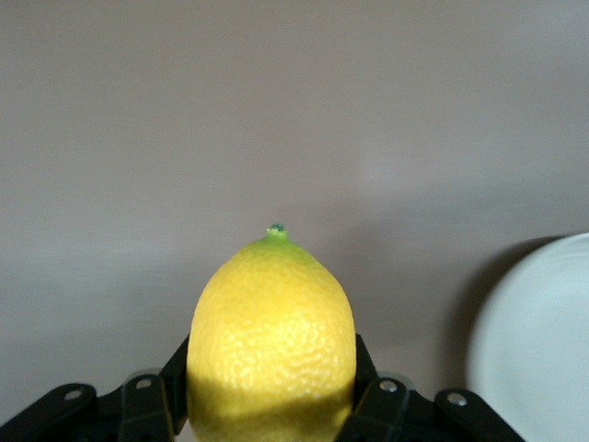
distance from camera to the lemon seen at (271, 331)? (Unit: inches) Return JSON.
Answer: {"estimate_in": 4.6}
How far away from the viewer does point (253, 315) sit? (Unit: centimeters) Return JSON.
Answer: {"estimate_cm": 12.1}
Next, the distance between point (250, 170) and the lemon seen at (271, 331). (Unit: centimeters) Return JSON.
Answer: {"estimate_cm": 16.7}
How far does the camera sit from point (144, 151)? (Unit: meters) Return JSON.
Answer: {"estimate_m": 0.261}
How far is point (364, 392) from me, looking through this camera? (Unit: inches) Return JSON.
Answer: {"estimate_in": 4.4}
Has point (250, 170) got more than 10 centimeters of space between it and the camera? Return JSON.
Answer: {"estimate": true}
